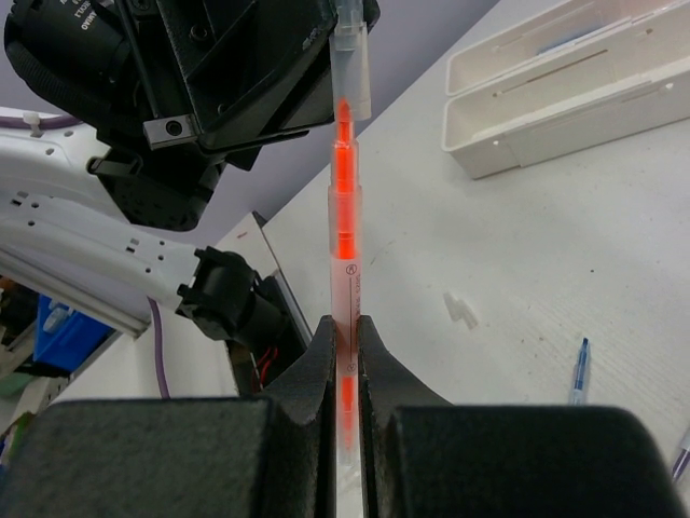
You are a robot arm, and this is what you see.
> the camera and the surface at column 427, row 499 more than 60 mm apart? True or false?
False
> Report the depth value at the surface at column 121, row 387. Use a full sentence.
From the lens, the surface at column 121, row 387 is about 714 mm away.
> Which of these is closer to the viewer: the surface at column 399, row 216 or the surface at column 138, row 196? Use a full sentence.
The nearer to the camera, of the surface at column 399, row 216 and the surface at column 138, row 196, is the surface at column 138, row 196.
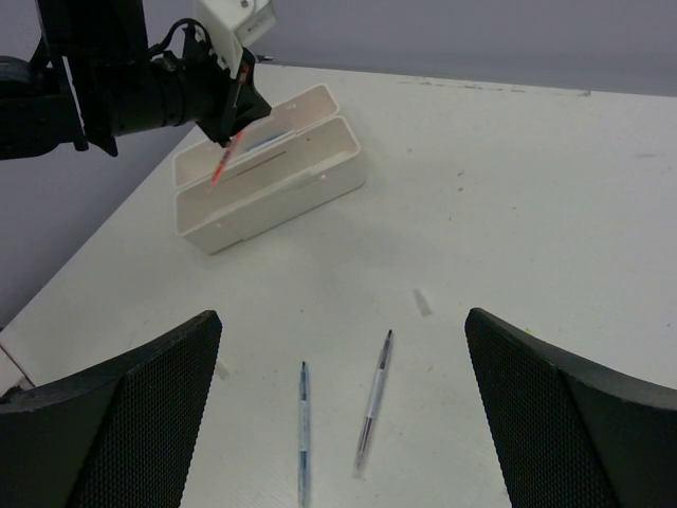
> the camera and the surface at column 611, row 69 more than 300 mm apart? True or false?
True
> Report the depth value at the surface at column 212, row 345. Use a full sentence.
From the lens, the surface at column 212, row 345 is about 141 mm away.
> Which of these is closer to the viewer: the surface at column 231, row 266 or the surface at column 370, row 429? Use a full sentence.
The nearer to the camera, of the surface at column 231, row 266 and the surface at column 370, row 429, is the surface at column 370, row 429.
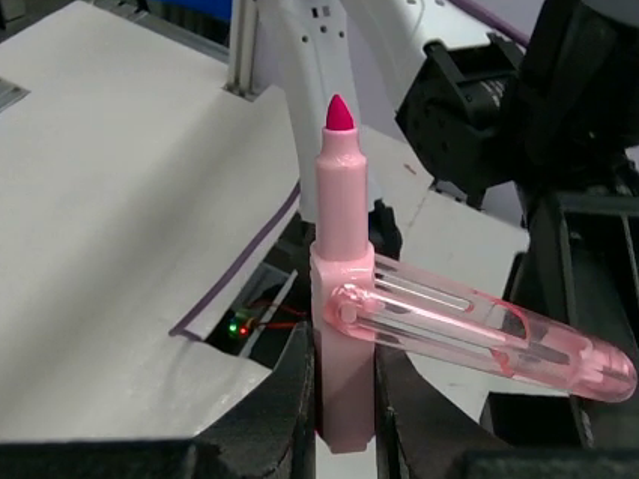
> the camera and the surface at column 99, row 364 more than 300 mm apart? True or false?
True
> Report the depth value at the surface at column 221, row 434. Use a full sentence.
From the lens, the surface at column 221, row 434 is about 82 mm away.
> Which of these is closer to the viewer: the surface at column 617, row 305 or the surface at column 433, row 445? Use a full sentence.
The nearer to the camera, of the surface at column 617, row 305 and the surface at column 433, row 445, is the surface at column 433, row 445.
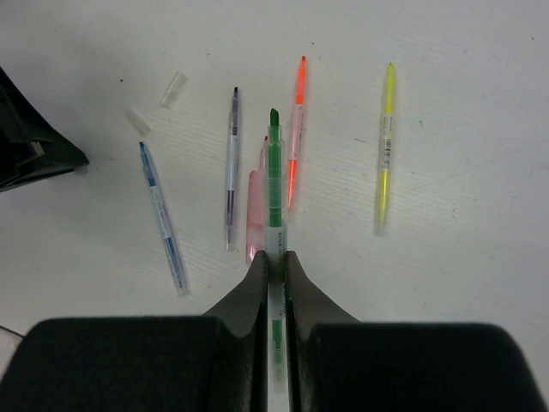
> the camera and the surface at column 302, row 30 more than 200 mm apart? True or false?
True
> Report the depth value at the surface at column 114, row 69. Use a full sentence.
From the lens, the surface at column 114, row 69 is about 320 mm away.
